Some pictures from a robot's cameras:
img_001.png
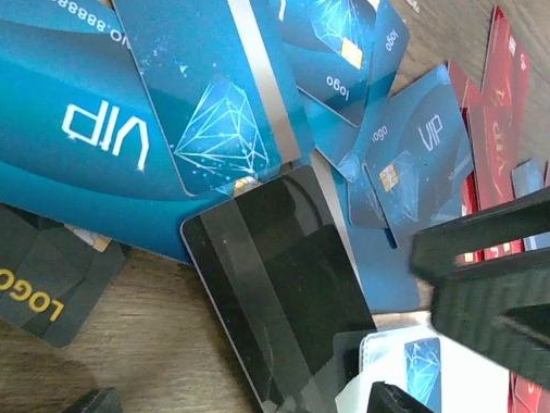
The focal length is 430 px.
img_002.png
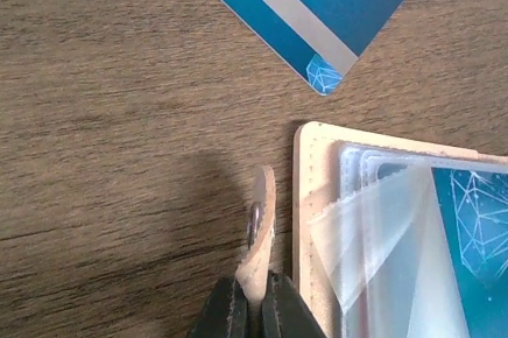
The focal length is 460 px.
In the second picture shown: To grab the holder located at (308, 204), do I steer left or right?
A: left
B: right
B

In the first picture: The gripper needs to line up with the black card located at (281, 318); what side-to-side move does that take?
right: 0.4 inches

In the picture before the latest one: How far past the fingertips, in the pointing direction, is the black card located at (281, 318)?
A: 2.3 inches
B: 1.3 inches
B

